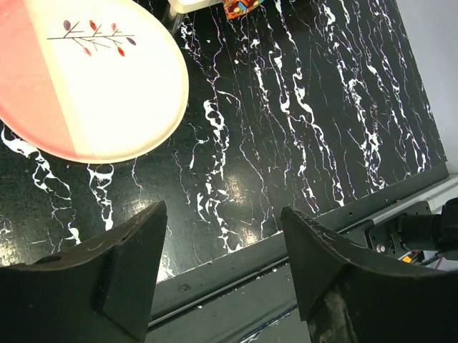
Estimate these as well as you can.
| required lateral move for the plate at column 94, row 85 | Left |
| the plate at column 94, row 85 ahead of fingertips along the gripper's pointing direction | 18.9 cm |
